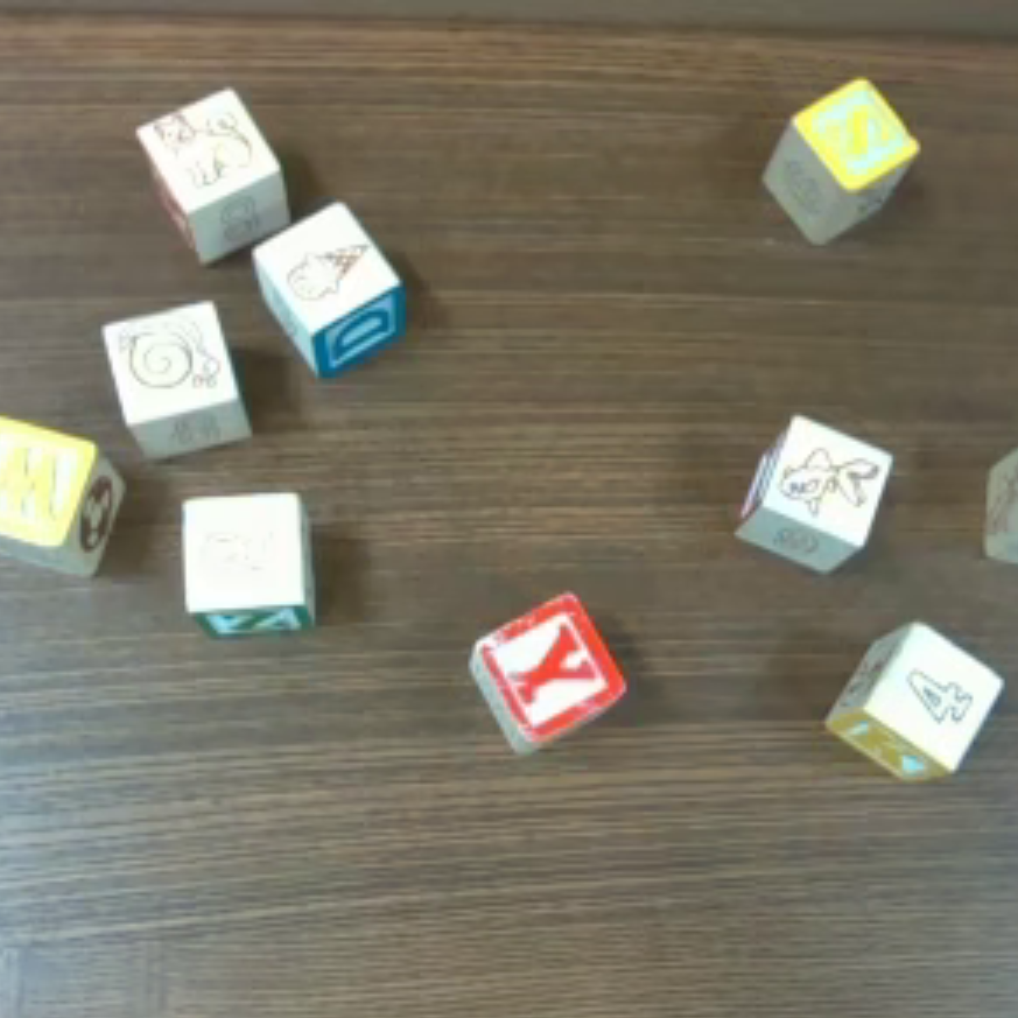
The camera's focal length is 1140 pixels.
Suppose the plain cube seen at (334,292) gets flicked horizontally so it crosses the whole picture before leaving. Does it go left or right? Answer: right
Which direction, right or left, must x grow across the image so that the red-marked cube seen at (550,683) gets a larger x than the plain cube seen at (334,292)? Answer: right
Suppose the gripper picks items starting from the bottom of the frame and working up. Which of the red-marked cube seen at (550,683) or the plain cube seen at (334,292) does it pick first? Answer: the red-marked cube
